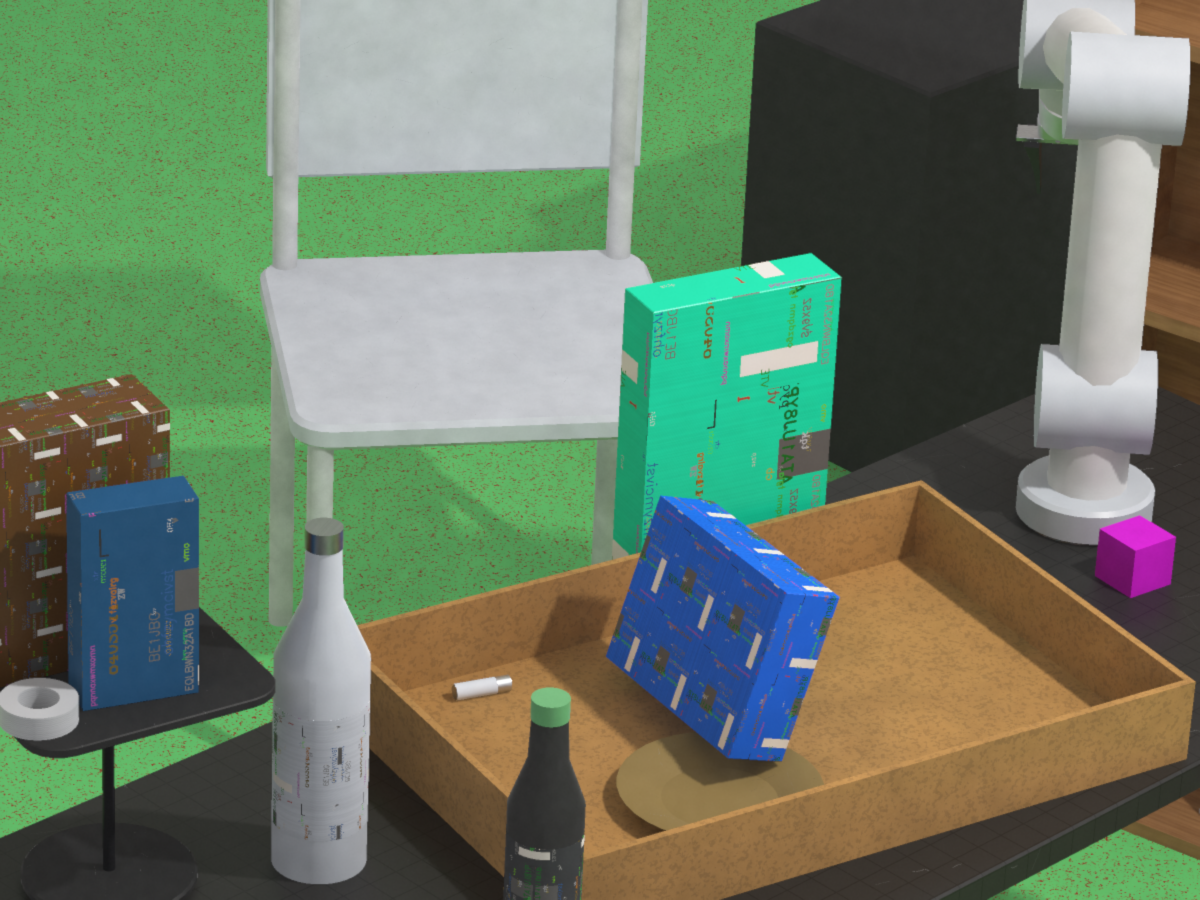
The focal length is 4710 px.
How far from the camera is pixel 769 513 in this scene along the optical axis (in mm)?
4155

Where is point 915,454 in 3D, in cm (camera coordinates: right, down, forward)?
(29.6, 0.4, 442.6)

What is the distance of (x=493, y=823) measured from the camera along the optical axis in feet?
12.284

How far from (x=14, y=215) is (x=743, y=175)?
1.034 m

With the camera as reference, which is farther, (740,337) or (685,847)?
(740,337)

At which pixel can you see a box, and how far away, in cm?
[133,592], 354.0 cm

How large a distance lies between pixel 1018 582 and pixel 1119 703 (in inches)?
9.85

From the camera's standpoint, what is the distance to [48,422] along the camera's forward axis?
353.9 centimetres

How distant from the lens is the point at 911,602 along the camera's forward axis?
4167mm

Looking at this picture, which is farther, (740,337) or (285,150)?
(285,150)

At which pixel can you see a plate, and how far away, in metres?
[704, 780], 3.878 metres

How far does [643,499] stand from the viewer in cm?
408.3

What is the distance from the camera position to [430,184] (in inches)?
260.85

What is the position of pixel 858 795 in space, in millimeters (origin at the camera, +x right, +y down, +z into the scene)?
(206, 276, 3765)

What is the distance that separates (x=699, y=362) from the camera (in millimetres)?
4045

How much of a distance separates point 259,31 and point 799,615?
134.67 inches

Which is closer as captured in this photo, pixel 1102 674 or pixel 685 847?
pixel 685 847

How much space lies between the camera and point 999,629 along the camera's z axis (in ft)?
13.550

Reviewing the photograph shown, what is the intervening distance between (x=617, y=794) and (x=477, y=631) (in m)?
0.229
